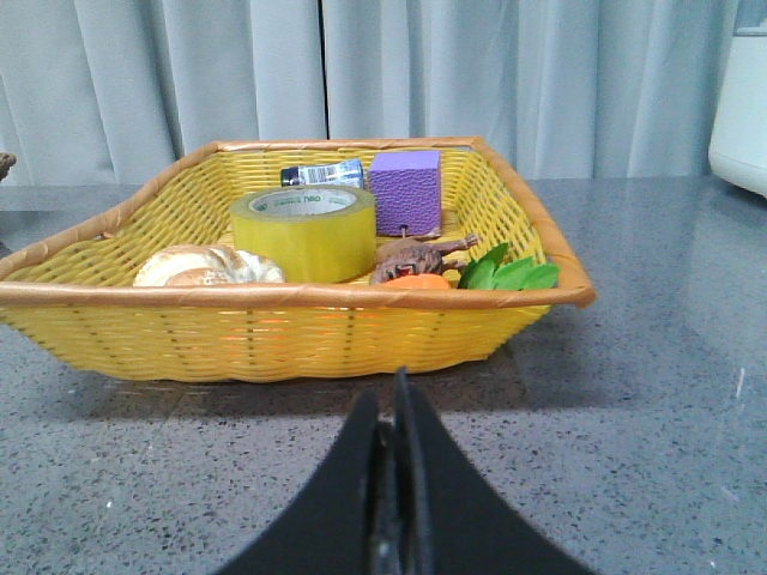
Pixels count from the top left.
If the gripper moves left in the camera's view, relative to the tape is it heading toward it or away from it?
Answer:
Toward it
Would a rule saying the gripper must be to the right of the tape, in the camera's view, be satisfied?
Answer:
Yes
